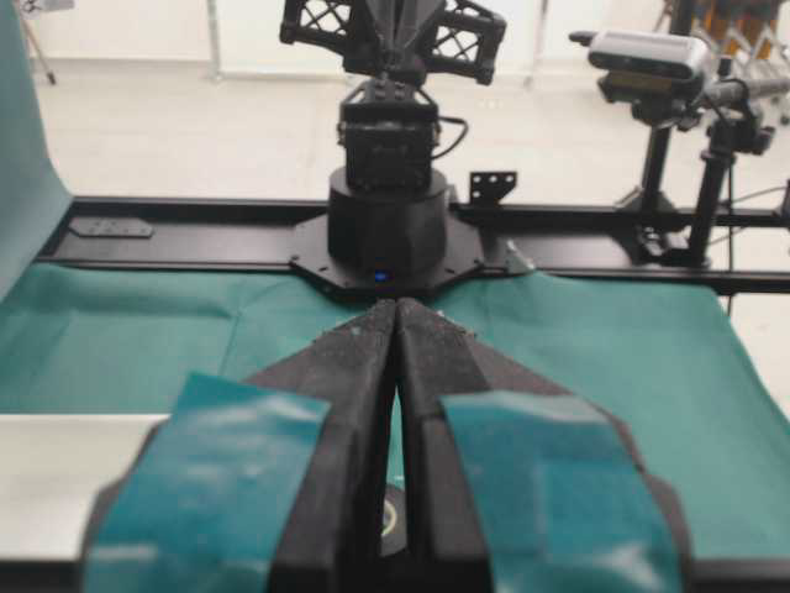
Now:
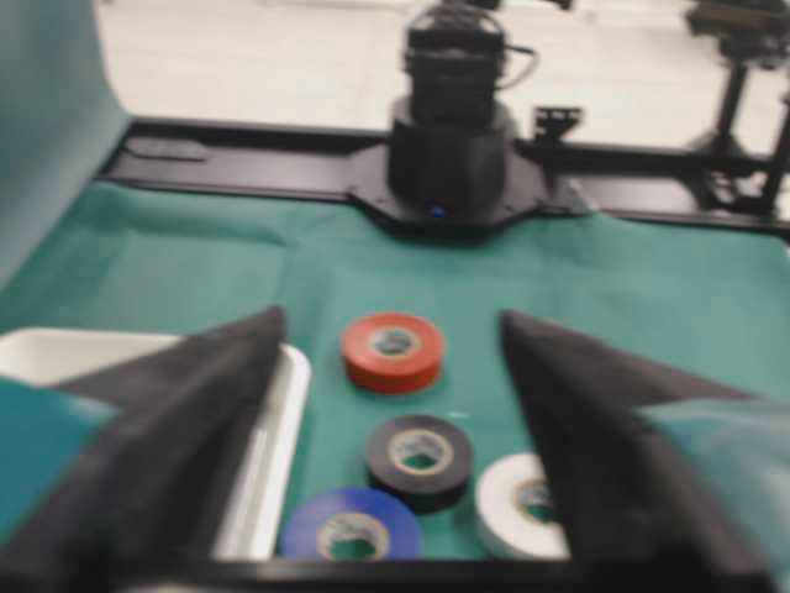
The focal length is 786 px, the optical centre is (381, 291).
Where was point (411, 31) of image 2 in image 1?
[345, 106]
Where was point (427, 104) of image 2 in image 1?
[365, 174]
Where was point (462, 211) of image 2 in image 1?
[403, 276]
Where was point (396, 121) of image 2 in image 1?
[335, 191]
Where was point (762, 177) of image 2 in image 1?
[688, 230]
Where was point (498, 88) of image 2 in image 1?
[433, 156]
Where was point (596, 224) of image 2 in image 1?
[535, 282]
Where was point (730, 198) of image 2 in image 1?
[660, 251]
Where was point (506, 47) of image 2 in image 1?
[439, 118]
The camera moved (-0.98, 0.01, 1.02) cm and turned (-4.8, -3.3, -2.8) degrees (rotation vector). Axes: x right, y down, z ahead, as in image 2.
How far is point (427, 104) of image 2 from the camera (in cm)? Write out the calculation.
Same point in image 1: (365, 174)
Lens distortion: small
Corrected for the turn = (365, 174) rotated by (4.8, 3.3, 2.8) degrees = (418, 106)
Parallax in x = 418 - 427 = -9 px, too small to triangulate
Estimated depth ≈ 77.1 cm
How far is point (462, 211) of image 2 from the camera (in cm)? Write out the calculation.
Same point in image 1: (403, 276)
Lens distortion: small
Corrected for the turn = (403, 276) rotated by (4.8, 3.3, 2.8) degrees = (451, 212)
Parallax in x = 451 - 462 = -11 px
Pixels from centre = 451 - 381 = 70 px
Depth = (focal length × move right - pixels from centre × move ahead) / parallax = (786 × (-0.98) - 70 × 1.02) / (-11) = (-770.28 - 71.4) / (-11) = -841.68 / (-11) = 76.5 cm
